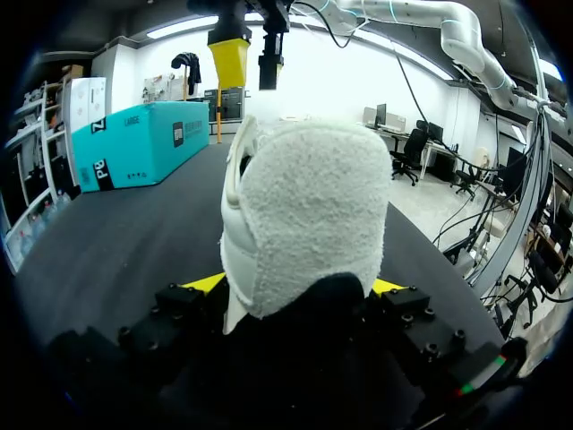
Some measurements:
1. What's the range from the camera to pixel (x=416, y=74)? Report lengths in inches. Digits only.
95.6
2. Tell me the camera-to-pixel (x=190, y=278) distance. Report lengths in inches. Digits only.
5.2
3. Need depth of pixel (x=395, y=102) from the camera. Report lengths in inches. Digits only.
113.6
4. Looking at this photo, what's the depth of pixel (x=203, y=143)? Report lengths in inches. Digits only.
21.8
